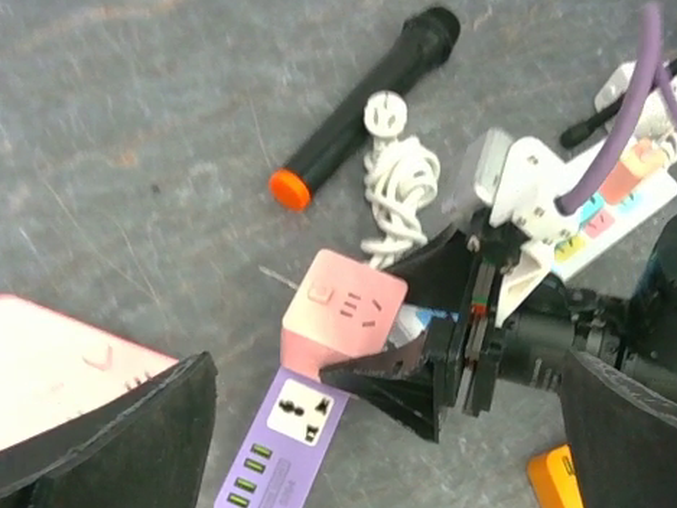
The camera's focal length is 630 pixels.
Input: Depth ordering question: the surface at <651, 335> in front of the strip @ <282, 453> relative to the camera?
A: Yes
B: No
Output: A
Input: Find the depth of the surface at <526, 81>.
A: 60.2 centimeters
B: 97.7 centimeters
Output: A
Input: Between the surface at <81, 295> and the surface at <20, 452>, what's closest to the camera?
A: the surface at <81, 295>
B: the surface at <20, 452>
Output: B
